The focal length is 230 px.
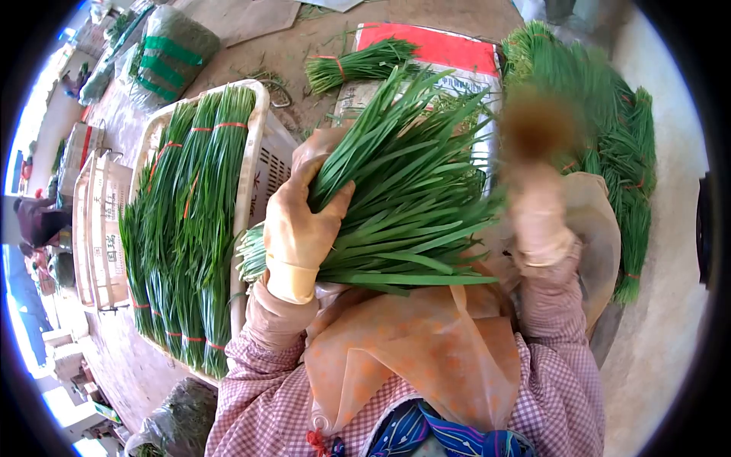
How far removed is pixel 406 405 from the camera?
15.2 cm

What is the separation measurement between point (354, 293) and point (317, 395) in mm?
176

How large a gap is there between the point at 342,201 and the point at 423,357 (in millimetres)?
171

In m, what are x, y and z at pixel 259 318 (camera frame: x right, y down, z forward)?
(-0.105, 0.092, 0.219)

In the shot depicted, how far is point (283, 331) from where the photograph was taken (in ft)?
0.737

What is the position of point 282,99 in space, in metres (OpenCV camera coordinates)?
(-0.289, -0.496, 0.750)

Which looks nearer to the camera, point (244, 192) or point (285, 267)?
point (285, 267)

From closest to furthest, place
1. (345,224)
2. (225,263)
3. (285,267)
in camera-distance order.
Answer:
(285,267)
(345,224)
(225,263)

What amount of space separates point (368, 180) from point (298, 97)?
0.691m

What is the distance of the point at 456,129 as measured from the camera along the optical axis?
0.635m

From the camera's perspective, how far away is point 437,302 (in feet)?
0.881

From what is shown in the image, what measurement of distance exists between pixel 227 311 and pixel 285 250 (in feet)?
0.878

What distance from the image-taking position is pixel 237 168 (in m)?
0.376

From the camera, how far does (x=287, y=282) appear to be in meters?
0.215

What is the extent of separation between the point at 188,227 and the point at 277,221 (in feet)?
0.970

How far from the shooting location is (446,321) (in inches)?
10.09

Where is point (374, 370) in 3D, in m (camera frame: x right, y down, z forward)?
(0.013, 0.122, 0.178)

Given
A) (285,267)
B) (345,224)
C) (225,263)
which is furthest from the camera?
(225,263)

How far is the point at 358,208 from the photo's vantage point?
24.7 centimetres

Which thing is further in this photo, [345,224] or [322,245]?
[345,224]

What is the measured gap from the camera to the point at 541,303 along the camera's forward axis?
0.717 feet

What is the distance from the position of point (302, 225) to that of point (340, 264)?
0.240 ft
